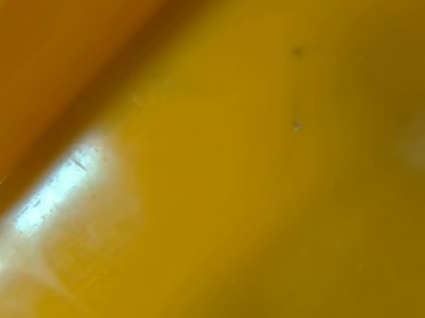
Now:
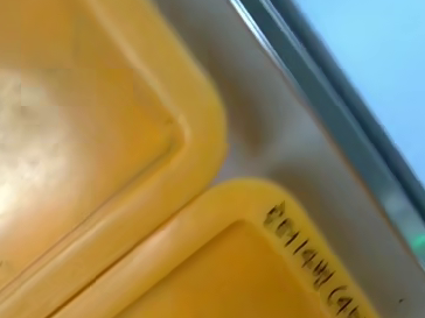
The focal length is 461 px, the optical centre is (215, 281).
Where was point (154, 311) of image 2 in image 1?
[226, 41]
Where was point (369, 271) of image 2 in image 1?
out of view
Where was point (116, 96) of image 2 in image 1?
out of view
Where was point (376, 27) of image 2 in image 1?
out of view
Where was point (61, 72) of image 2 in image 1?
out of view
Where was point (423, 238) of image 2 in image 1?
out of view
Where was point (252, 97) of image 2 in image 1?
out of view
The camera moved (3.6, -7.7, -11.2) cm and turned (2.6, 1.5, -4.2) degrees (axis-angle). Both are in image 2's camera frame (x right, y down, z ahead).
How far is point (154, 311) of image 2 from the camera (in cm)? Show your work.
Same point in image 1: (226, 41)
Lens distortion: small
Corrected for the turn = (226, 41) rotated by (-2.6, -1.5, 4.2) degrees = (230, 68)
Parallax in y = 68 - 311 = -243 px
Pixels from centre = 68 - 281 = -213 px
Depth = (focal length × move down - pixels from centre × move ahead) / parallax = (461 × (-7.7) - (-213) × (-11.2)) / (-243) = (-3549.7 - 2385.6) / (-243) = -5935.3 / (-243) = 24.4 cm
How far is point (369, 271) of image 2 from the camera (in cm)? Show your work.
Same point in image 1: out of view, so can't triangulate
Depth by eye ≈ 24.5 cm
